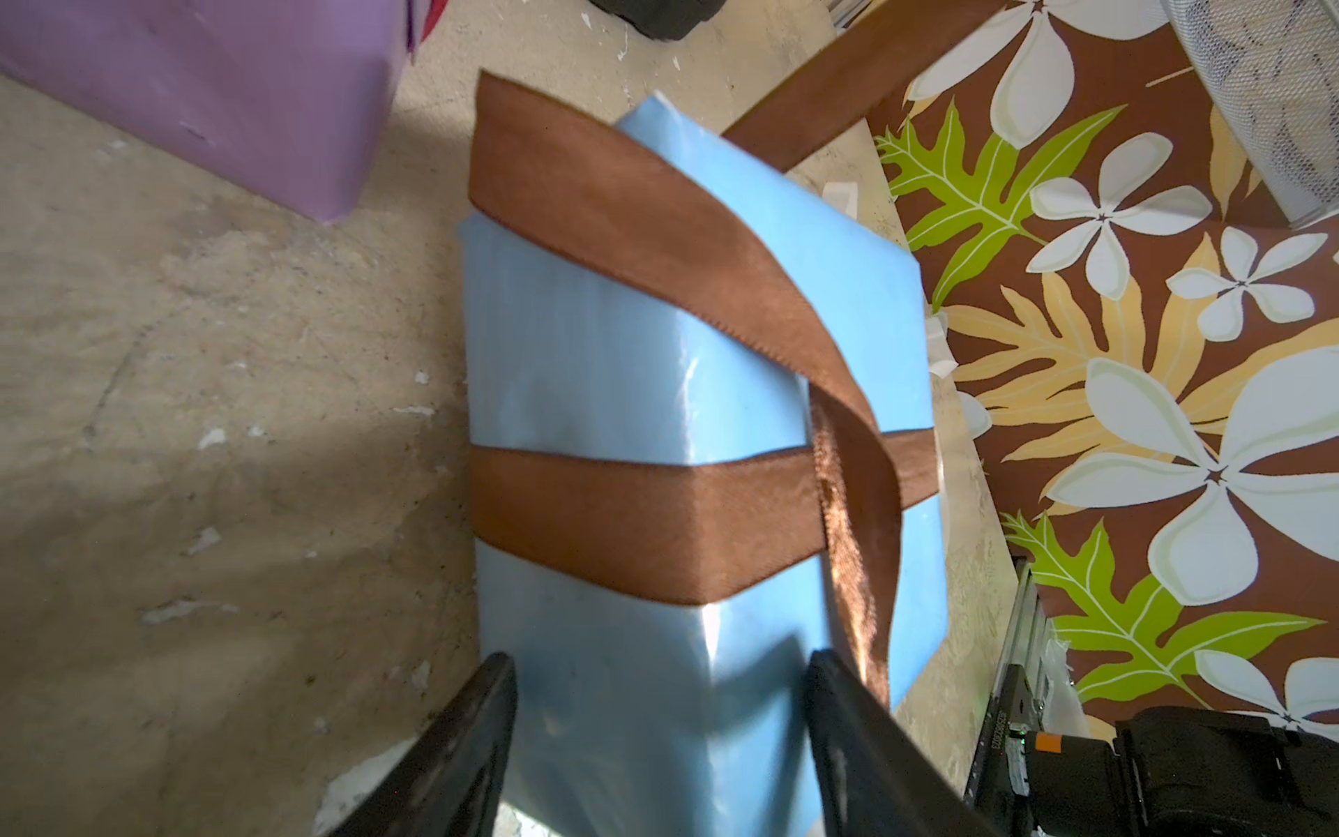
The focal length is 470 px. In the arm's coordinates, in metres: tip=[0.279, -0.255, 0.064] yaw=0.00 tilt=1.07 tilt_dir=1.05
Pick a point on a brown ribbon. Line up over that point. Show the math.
Brown ribbon: at (662, 533)
Spot straight below the gripper: (666, 679)
Error right in the image ≈ -0.020 m
Error up in the image ≈ 0.022 m
Image right, in the arm's axes = (cos(yaw), sin(yaw)) = (cos(0.00), sin(0.00)) = (1.000, 0.000)
Image up, in the arm's axes = (-sin(yaw), cos(yaw)) = (0.000, 1.000)
Move = error right × image right + error up × image up = -0.020 × (1.000, 0.000) + 0.022 × (0.000, 1.000) = (-0.020, 0.022) m
New position = tip + move = (0.279, -0.255) + (-0.020, 0.022) = (0.259, -0.233) m
Distance to move = √((-0.020)² + 0.022²) = 0.030 m
Already lined up (within 0.02 m)? 0.030 ≥ 0.02, so no
